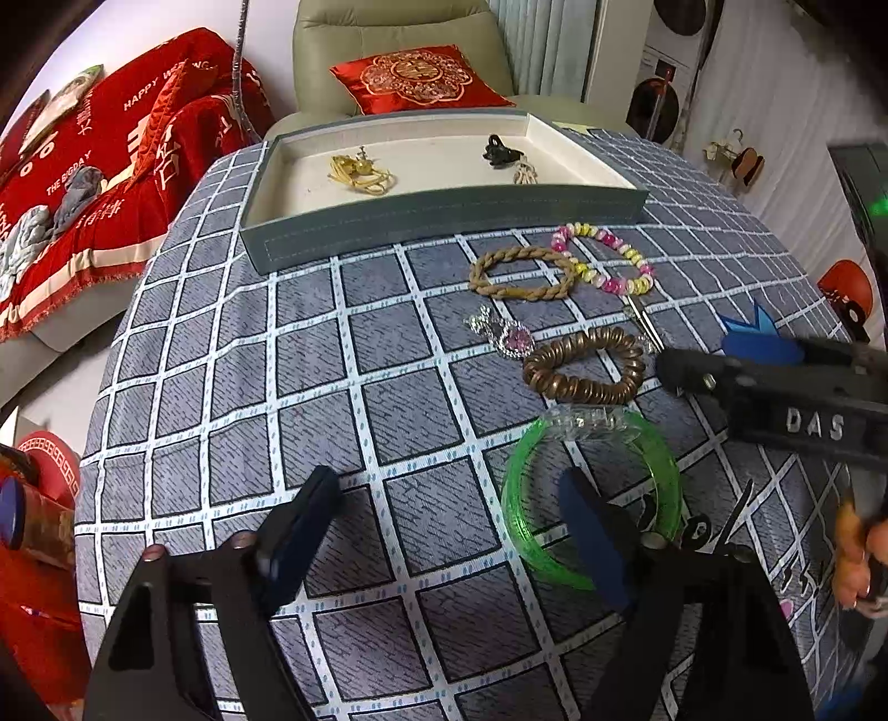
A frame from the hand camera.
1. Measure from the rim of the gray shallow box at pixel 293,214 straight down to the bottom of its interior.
0.031 meters
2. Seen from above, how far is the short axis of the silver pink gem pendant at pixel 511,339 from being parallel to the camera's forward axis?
54°
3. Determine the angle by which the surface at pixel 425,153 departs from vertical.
89°
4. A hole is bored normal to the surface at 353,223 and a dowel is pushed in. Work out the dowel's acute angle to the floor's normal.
87°
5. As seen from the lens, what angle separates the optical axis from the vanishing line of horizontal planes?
55°
